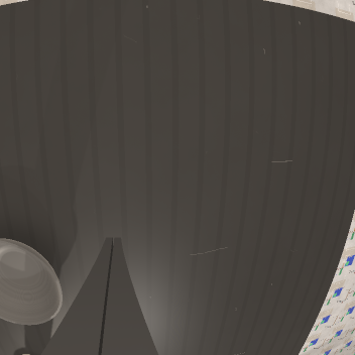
Operator: Estimate how far from the lens pixel column 100, row 141 is. A rough figure will do. Say it as you would aloud.
Robot: two hundred ninety-two millimetres
Operator: the depth at pixel column 254, row 66? A rough figure will do. Say it as you would aloud.
Robot: two hundred ninety-four millimetres
Operator: Depth check: is pixel column 205, row 213 in front of pixel column 210, row 14 from the camera's point of view? True or false?
Robot: false
Operator: Which one's nearer, the bowl seen at column 12, row 281 or pixel column 353, row 283?
Robot: the bowl seen at column 12, row 281
Operator: I'd like the distance from the camera to pixel column 335, row 203. A rough figure will do. Say it as you would aloud.
Robot: three hundred seventy-three millimetres
Operator: Find the depth of pixel column 143, row 230. A rough figure will do. Say it as you would aloud.
Robot: three hundred thirty-three millimetres
